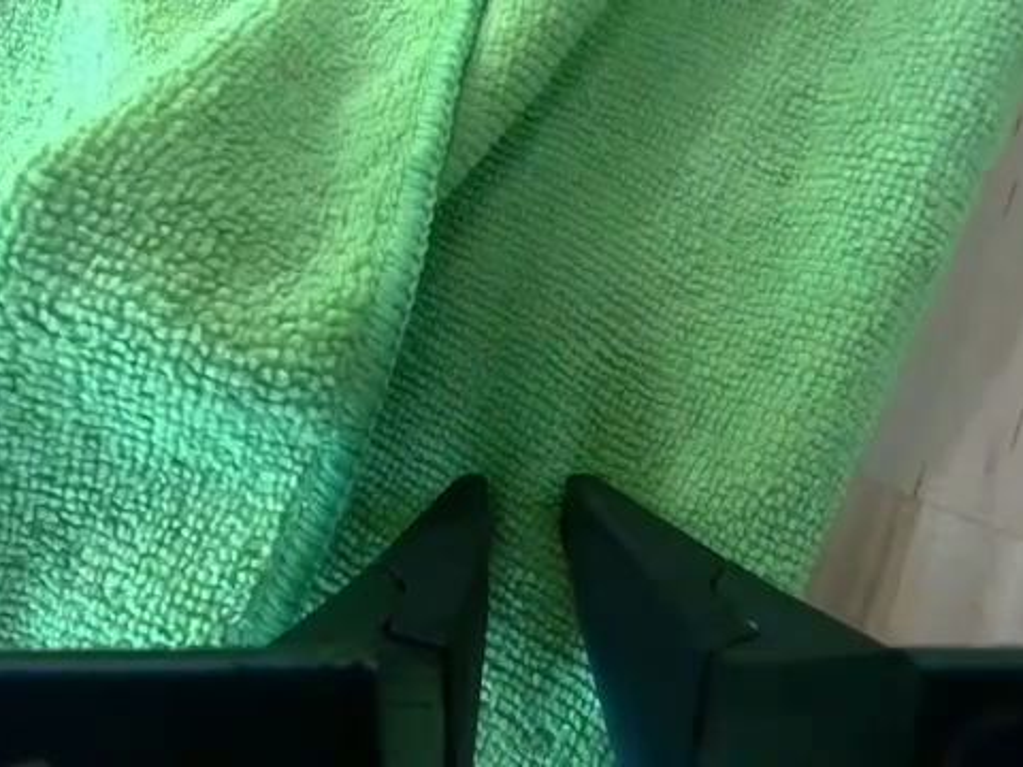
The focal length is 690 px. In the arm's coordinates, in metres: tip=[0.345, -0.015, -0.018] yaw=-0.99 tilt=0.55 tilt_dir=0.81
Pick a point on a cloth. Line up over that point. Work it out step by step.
Cloth: at (521, 512)
Where the gripper would land: (539, 509)
Error right in the image: about -0.003 m
Error up in the image: about -0.001 m
Image right, in the arm's axes = (cos(yaw), sin(yaw)) = (cos(-0.99), sin(-0.99)) = (0.549, -0.836)
Image up, in the arm's axes = (-sin(yaw), cos(yaw)) = (0.836, 0.549)
Move = error right * image right + error up * image up = -0.003 * (0.549, -0.836) + (-0.001) * (0.836, 0.549) = (-0.002, 0.002) m
Goal = tip + move = (0.345, -0.015) + (-0.002, 0.002) = (0.343, -0.013) m
Length of the move = sqrt((-0.002)^2 + 0.002^2) = 0.003 m
Lined up before moving (within 0.02 m)? 0.003 < 0.02, so yes
